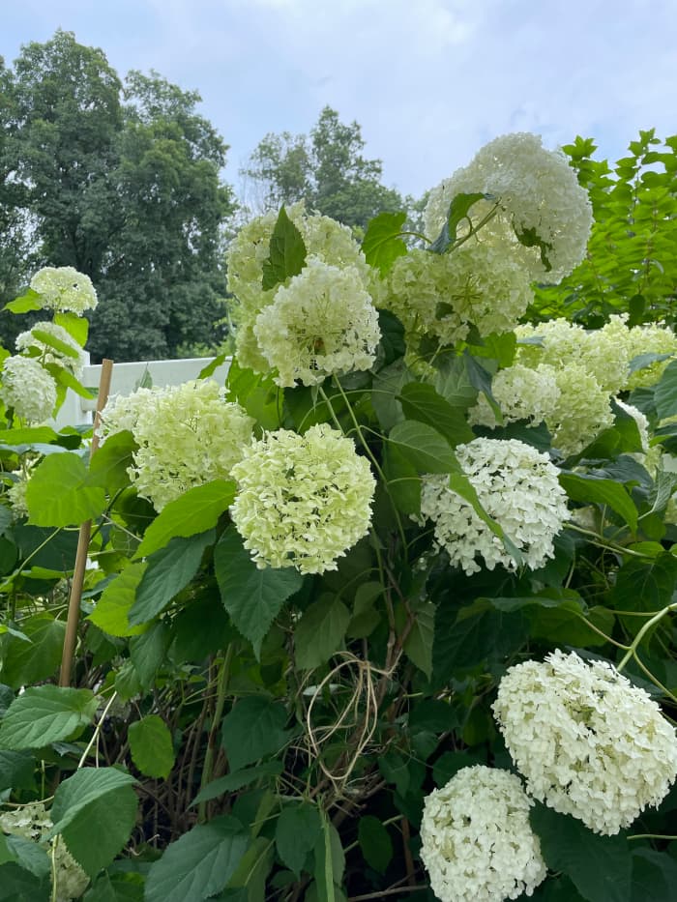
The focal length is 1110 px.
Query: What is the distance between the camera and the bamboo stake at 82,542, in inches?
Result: approximately 69.6 in
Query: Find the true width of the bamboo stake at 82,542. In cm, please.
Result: approximately 1.4 cm
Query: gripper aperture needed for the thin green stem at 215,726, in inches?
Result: approximately 0.3 in
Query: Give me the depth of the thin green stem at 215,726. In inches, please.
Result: approximately 65.3 in
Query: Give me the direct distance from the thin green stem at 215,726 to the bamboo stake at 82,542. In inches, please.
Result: approximately 14.3 in
